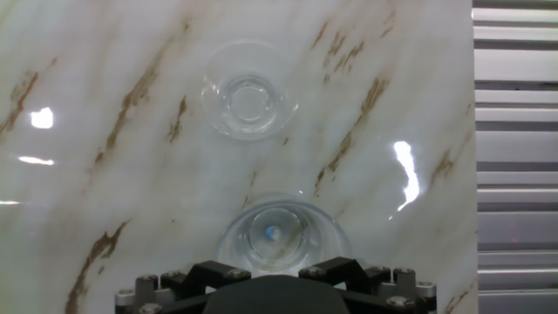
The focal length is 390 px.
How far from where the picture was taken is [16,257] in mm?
356

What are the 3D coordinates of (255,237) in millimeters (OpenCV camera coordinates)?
(-23, 76, 354)

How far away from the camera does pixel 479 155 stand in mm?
382

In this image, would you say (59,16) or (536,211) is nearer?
(59,16)

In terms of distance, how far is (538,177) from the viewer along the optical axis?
38.6 cm

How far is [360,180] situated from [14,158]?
12.42 inches

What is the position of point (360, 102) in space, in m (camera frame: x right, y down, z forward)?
(0.075, -0.048, 0.371)

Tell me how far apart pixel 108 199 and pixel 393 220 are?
10.44 inches

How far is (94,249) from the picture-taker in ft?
1.179

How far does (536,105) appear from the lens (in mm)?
384

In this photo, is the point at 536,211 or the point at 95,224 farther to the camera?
the point at 536,211

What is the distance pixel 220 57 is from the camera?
36.3cm

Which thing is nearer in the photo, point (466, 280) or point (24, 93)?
point (24, 93)

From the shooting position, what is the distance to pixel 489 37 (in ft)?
1.245

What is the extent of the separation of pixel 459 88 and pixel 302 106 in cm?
15.1

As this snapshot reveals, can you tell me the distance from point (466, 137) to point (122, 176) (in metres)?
0.324

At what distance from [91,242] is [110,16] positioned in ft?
0.673

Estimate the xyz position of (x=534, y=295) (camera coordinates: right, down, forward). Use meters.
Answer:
(0.249, 0.140, 0.389)

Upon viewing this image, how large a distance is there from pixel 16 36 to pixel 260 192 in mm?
260

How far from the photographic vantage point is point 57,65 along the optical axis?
1.167 feet

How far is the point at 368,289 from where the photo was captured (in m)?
0.175
